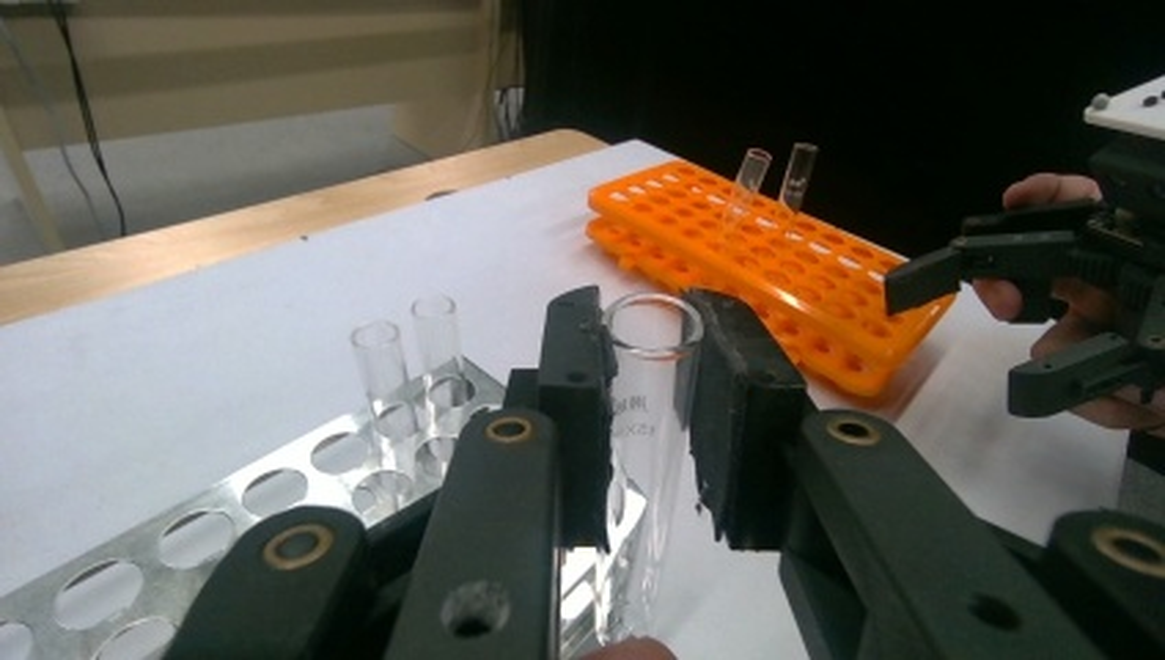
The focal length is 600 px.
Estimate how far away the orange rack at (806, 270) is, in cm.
41.5
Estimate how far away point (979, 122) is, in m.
0.913
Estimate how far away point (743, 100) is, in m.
1.212
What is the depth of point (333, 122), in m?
1.869
